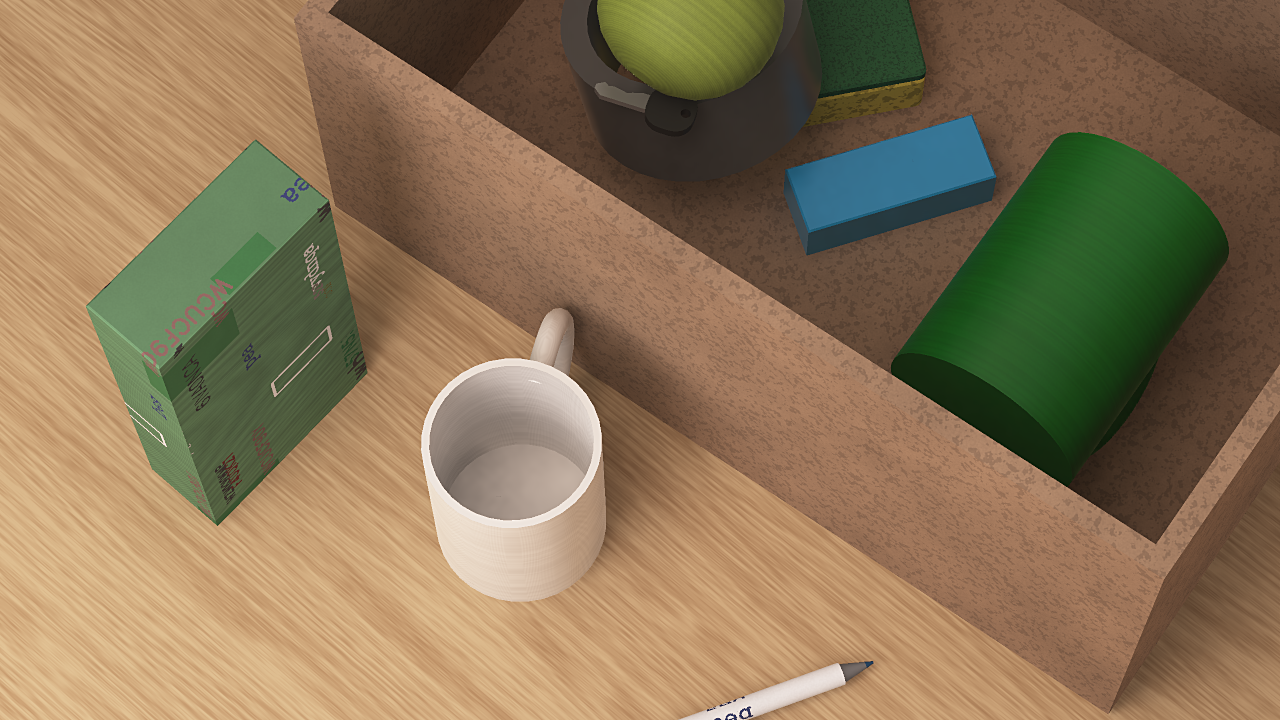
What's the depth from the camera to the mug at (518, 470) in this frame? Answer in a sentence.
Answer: From the lens, the mug at (518, 470) is about 141 centimetres away.
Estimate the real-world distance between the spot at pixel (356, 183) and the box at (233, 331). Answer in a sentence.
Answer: The spot at pixel (356, 183) and the box at (233, 331) are 15 centimetres apart.
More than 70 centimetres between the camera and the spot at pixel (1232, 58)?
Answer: Yes
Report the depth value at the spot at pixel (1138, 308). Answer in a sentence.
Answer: The estimated depth of the spot at pixel (1138, 308) from the camera is 133 centimetres.
